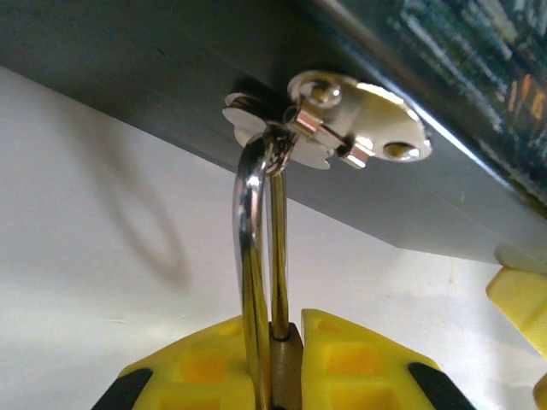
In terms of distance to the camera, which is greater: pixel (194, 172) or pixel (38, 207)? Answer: Looks like pixel (194, 172).
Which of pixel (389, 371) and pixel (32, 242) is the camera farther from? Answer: Pixel (32, 242) is farther.
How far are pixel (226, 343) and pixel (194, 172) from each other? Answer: Approximately 6.0 cm.
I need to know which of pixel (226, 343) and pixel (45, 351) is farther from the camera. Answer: That would be pixel (45, 351).
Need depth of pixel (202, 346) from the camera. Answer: I'd estimate 7.2 cm.
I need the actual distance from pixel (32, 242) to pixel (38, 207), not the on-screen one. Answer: Roughly 0.9 cm.
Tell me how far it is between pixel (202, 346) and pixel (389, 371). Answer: I get 3.8 cm.
